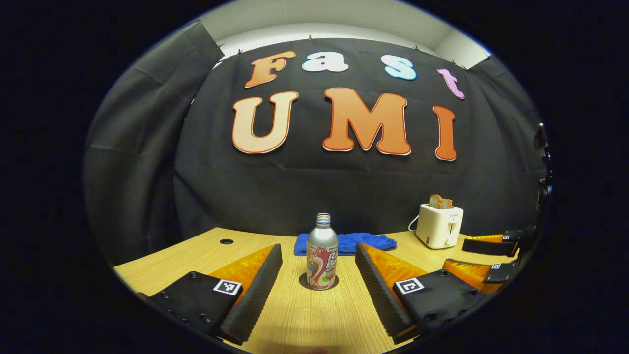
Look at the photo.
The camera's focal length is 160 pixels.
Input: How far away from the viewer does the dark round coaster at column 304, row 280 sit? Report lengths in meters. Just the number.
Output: 0.293
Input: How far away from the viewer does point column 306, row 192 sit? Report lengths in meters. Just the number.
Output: 0.594
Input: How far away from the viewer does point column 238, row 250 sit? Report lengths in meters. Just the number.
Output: 0.425
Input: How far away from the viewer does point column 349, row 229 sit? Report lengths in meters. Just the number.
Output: 0.609
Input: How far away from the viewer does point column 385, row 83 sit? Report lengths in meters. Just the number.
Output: 0.556
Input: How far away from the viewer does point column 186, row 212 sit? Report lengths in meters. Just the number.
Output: 0.592
